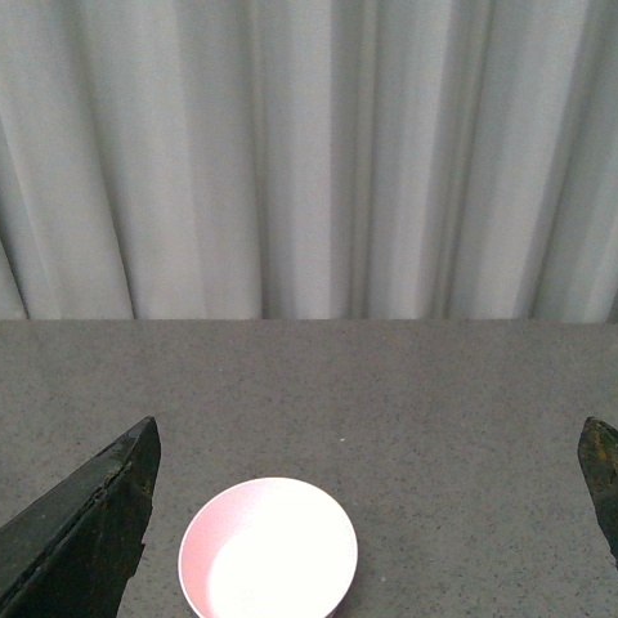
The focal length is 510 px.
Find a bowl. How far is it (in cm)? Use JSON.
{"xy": [267, 547], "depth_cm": 39.8}
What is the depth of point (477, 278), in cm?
71.0
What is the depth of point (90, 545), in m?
0.075
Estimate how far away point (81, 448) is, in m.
0.492
